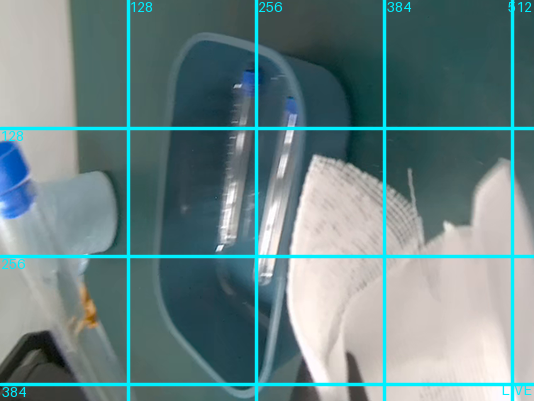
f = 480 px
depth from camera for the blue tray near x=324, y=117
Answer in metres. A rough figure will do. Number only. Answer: 0.32
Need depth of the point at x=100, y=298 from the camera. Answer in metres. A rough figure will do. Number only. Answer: 0.74
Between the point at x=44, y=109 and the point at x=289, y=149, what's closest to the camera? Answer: point at x=289, y=149
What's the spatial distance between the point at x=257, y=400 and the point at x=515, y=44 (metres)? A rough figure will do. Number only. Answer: 0.36
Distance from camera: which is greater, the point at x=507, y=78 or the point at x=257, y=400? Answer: point at x=257, y=400
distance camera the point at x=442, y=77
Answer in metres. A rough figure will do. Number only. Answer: 0.29
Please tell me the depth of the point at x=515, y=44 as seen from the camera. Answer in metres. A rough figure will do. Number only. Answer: 0.25
